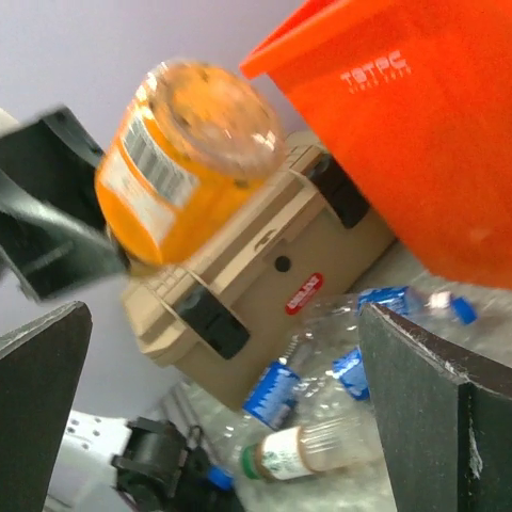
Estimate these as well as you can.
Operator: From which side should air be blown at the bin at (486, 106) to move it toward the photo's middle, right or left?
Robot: right
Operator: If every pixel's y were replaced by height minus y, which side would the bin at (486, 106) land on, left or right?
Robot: right
